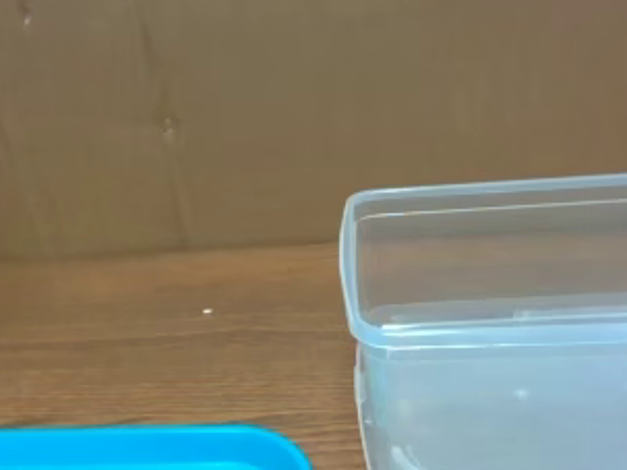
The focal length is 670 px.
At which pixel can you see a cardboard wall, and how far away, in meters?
[143, 71], 0.582 meters

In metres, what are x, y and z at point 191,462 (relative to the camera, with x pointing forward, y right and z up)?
(0.369, -0.069, -0.128)

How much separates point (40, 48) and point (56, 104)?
1.92 inches

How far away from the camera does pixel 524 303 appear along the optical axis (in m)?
0.488

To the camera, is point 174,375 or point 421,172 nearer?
point 174,375

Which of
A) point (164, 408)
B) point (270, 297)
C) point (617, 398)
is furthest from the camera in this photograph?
point (270, 297)

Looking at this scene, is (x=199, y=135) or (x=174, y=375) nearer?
(x=174, y=375)

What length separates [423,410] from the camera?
378 millimetres

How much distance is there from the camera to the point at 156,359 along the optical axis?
478mm

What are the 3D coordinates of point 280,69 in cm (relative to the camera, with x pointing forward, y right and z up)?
(57.8, -2.9, 14.0)

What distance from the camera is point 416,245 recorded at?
0.452 m

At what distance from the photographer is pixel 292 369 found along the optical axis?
1.484 ft

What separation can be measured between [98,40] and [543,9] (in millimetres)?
366

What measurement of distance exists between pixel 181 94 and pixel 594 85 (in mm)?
350

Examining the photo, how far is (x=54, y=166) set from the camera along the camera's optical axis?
62.1 centimetres

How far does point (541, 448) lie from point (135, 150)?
1.399 feet

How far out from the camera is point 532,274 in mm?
473

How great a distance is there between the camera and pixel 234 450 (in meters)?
0.367
